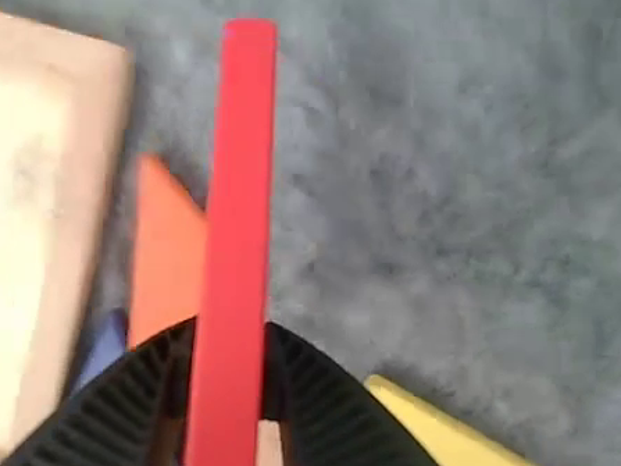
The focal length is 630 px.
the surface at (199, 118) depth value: 15 cm
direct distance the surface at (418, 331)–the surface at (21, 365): 10 cm
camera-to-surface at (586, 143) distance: 16 cm
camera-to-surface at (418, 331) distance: 17 cm
